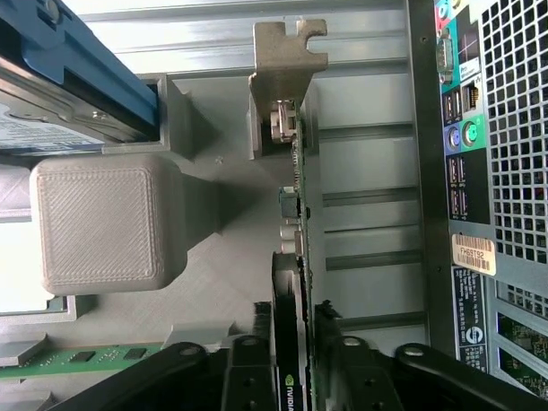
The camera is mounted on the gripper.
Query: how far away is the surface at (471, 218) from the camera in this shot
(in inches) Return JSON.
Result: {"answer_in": 7.1}
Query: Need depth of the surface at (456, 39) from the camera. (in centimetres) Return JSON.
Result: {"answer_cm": 17.9}
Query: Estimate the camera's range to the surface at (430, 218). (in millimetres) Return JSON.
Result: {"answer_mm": 203}
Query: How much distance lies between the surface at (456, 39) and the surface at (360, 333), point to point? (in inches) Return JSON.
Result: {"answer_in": 6.9}
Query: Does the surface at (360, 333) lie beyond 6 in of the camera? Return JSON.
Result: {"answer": true}
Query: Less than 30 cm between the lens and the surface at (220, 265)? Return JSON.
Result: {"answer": true}
